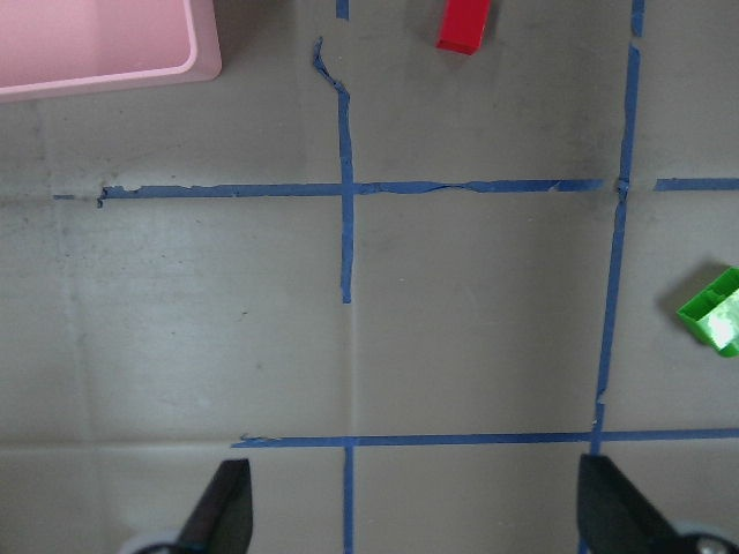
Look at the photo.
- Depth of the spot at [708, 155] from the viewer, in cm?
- The camera sees the spot at [708, 155] at a depth of 45.8cm.
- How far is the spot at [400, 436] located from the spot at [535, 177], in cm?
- The distance from the spot at [400, 436] to the spot at [535, 177] is 27.0cm.
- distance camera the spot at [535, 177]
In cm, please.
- The range from the camera to the spot at [535, 177] is 46.0cm.
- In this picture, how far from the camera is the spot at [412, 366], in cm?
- The picture puts the spot at [412, 366] at a depth of 50.0cm.
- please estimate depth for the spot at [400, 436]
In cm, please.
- The z-distance from the camera to the spot at [400, 436] is 51.6cm.
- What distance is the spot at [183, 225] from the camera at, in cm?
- The camera is separated from the spot at [183, 225] by 46.6cm.
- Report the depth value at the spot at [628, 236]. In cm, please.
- From the look of it, the spot at [628, 236] is 47.3cm from the camera.
